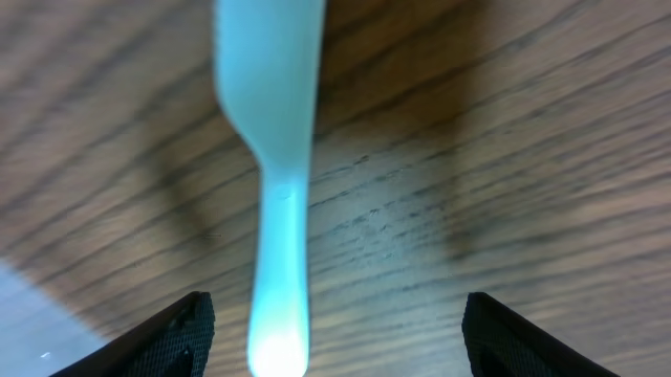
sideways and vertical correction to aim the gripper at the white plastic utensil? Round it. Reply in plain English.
Adjust 1cm left and 7cm up.

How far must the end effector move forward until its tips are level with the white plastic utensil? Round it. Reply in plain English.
Around 1cm forward.

